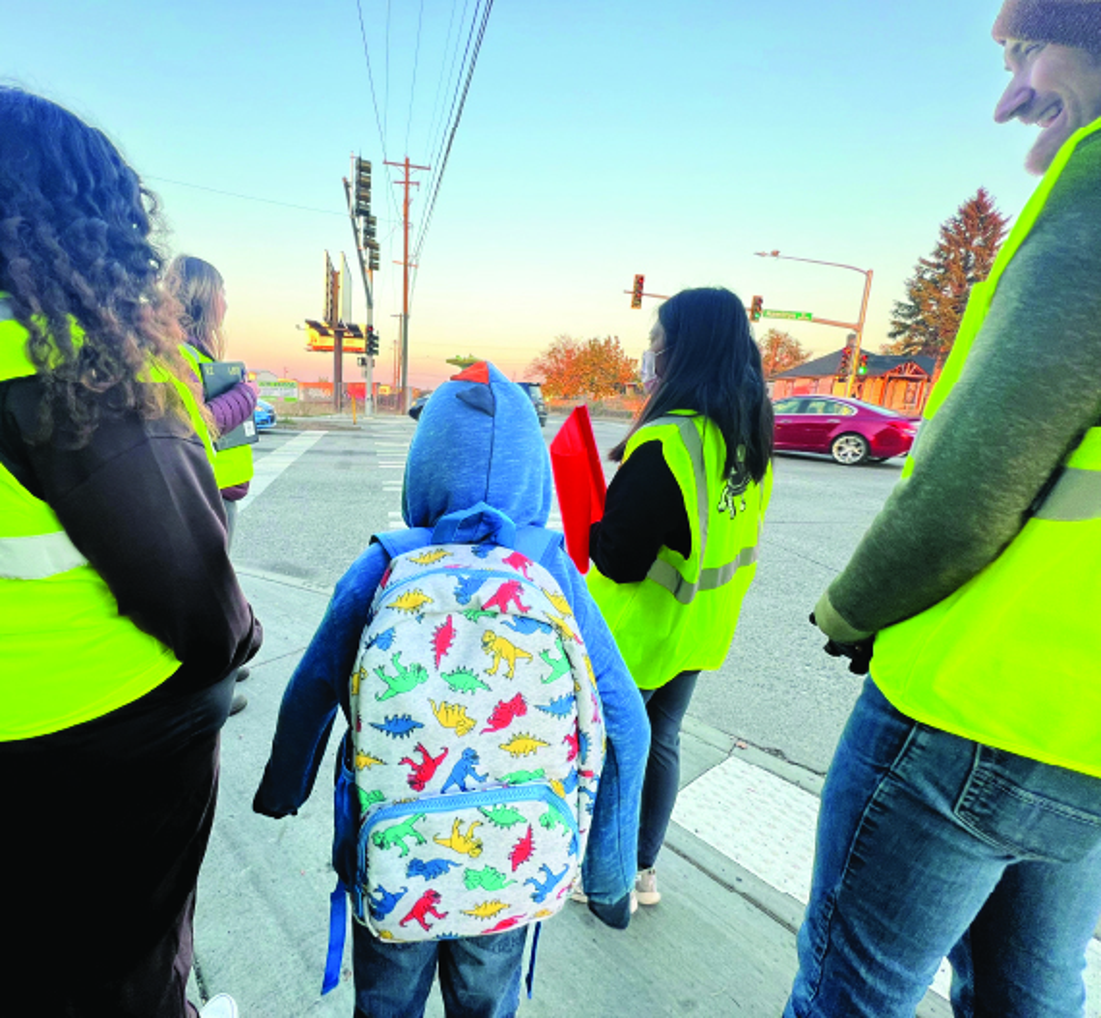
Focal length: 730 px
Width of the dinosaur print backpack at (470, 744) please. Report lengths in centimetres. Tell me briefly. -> For the dinosaur print backpack at (470, 744), the width is 23.2 centimetres.
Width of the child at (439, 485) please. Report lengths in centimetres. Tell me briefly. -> For the child at (439, 485), the width is 37.8 centimetres.
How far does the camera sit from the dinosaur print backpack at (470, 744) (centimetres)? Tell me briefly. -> The dinosaur print backpack at (470, 744) has a depth from the camera of 68.1 centimetres.
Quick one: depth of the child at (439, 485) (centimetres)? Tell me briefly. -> From the lens, the child at (439, 485) is about 78.0 centimetres away.
